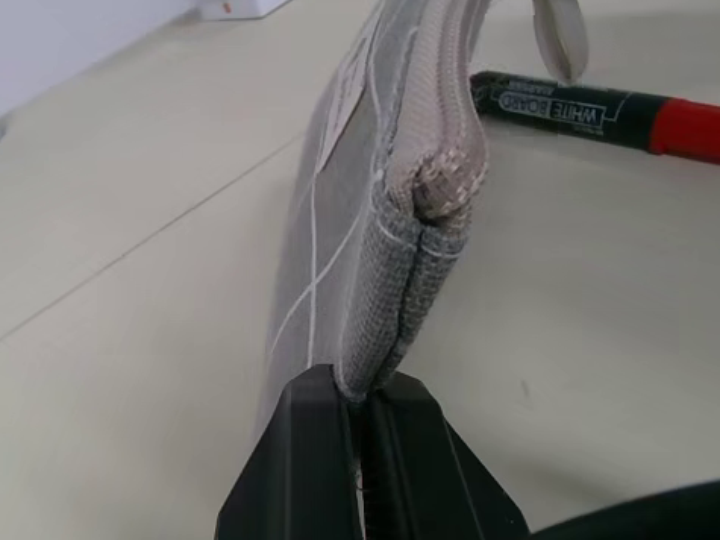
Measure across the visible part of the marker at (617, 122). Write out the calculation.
True size ≈ 1.9 cm
Edge pixels: (614, 143), (622, 92)
Size in pixels = √((622 − 614)² + (143 − 92)²) = 52 px
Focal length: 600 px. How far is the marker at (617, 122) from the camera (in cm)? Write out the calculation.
Distance = focal length × true size ÷ size in pixels = 600 × 1.9 ÷ 52 = 21.9 cm
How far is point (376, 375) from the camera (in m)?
0.077
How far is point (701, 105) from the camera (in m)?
0.208
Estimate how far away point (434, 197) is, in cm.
6.4
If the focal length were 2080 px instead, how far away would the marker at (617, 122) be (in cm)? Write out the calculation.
Distance = focal length × true size ÷ size in pixels = 2080 × 1.9 ÷ 52 = 76.0 cm
